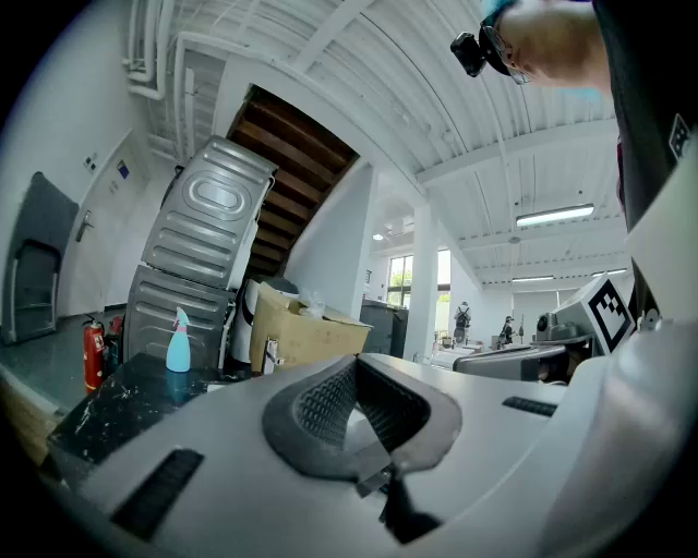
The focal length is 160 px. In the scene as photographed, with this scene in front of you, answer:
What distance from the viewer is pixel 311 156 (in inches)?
58.83

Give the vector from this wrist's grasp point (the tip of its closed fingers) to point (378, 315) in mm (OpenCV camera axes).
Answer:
(260, 323, 1437)

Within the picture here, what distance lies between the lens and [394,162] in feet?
4.615

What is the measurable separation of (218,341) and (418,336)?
1651 mm

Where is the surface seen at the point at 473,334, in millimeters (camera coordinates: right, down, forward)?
(4374, 2055, 4899)

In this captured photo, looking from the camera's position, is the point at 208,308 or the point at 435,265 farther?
the point at 435,265

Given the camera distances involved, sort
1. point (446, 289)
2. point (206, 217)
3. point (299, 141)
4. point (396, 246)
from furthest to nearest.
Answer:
point (446, 289), point (396, 246), point (299, 141), point (206, 217)

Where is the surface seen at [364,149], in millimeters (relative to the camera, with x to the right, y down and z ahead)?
(129, -1199, 1324)

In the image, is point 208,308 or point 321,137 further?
point 321,137

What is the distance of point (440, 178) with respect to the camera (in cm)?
155.1

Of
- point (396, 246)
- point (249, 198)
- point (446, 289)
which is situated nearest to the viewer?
point (249, 198)

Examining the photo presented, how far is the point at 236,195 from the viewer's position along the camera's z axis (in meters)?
0.742

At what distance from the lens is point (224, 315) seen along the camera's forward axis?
0.696 meters

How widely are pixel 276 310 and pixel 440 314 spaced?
4.779 meters

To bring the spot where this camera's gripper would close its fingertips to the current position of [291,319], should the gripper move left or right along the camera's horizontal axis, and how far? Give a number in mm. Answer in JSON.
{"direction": "left", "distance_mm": 263}

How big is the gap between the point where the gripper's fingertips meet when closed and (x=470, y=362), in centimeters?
9.7

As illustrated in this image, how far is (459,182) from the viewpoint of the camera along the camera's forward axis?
5.480ft

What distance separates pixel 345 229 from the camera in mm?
1540

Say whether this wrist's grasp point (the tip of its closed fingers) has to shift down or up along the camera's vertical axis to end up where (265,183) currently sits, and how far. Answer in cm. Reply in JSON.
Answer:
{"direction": "up", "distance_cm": 61.7}

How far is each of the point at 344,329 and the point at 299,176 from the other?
1687 millimetres

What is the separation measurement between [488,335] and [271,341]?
6707mm

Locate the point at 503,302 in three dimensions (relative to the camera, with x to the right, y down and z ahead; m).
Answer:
(5.249, 0.894, 4.448)

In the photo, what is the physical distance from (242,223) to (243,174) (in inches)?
11.93

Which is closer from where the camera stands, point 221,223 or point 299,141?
point 221,223

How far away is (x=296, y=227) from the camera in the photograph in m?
2.073

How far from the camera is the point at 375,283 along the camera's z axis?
3787 millimetres

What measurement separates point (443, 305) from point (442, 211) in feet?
10.117
